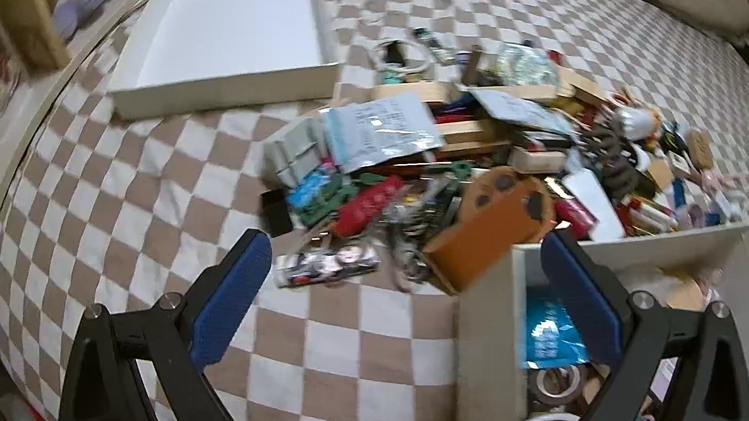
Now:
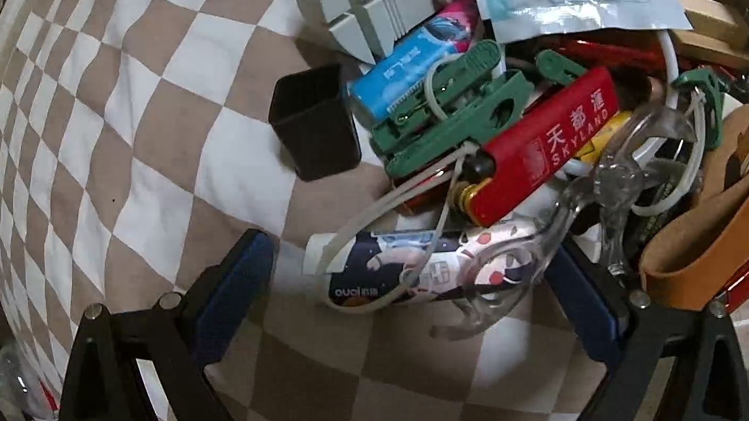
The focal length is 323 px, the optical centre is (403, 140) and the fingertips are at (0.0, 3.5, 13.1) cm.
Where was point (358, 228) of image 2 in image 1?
[295, 251]
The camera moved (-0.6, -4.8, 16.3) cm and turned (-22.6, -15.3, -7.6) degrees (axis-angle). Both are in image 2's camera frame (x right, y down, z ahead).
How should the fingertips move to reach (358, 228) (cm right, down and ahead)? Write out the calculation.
In image 1: (295, 251)
Lens distortion: too large to triangulate
Depth ≈ 10.0 cm
Right of the camera = (x - centre x) · depth / focal length = (358 - 403) · 10.0 / 323 = -1.4 cm
Down from the camera = (y - centre y) · depth / focal length = (228 - 140) · 10.0 / 323 = 2.7 cm
From the fingertips = (right, down, depth) - fingertips = (-1.4, 2.7, 10.0) - (0.0, 3.5, 13.1) = (-1.4, -0.8, -3.1) cm
Would the fingertips close on that exact spot? maybe
